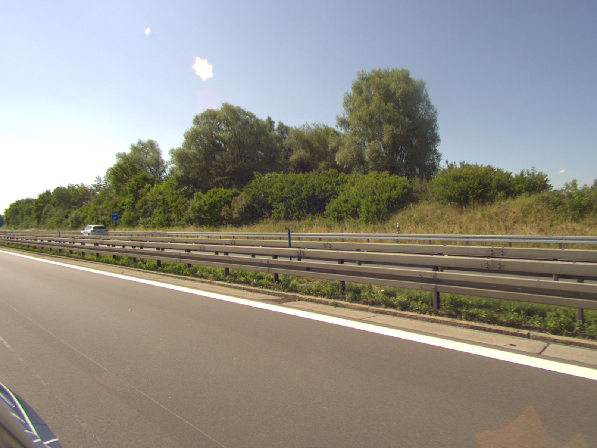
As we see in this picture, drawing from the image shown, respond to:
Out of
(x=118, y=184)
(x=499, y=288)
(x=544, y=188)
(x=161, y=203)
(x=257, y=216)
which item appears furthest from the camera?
(x=118, y=184)

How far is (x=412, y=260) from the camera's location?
6286 mm

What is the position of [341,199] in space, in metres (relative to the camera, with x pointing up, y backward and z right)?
(2.02, -32.10, 3.81)

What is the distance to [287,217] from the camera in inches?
1474

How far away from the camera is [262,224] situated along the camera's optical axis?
3860cm

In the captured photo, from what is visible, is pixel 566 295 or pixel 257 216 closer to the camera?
pixel 566 295

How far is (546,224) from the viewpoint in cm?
2020

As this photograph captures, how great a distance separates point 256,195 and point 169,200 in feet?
62.5

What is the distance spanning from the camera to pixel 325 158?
60575mm

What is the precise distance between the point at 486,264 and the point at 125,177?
77.4 m

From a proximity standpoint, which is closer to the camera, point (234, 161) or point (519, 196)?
point (519, 196)

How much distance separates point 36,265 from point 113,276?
7156 millimetres

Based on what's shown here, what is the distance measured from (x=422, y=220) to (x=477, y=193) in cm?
398

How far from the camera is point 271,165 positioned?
187ft

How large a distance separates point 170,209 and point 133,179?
21381 millimetres

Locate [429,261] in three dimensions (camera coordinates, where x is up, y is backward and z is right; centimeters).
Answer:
(-61, -611, 218)

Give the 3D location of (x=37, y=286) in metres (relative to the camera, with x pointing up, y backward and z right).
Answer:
(-1.59, -10.00, -6.75)

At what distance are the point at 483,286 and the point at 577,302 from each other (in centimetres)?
112

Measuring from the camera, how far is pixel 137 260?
1437 cm

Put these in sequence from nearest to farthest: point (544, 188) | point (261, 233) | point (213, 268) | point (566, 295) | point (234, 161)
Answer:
point (566, 295) < point (213, 268) < point (544, 188) < point (261, 233) < point (234, 161)

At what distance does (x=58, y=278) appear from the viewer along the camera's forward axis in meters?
11.5

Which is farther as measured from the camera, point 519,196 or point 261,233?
point 261,233

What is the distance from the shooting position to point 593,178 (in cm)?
2190
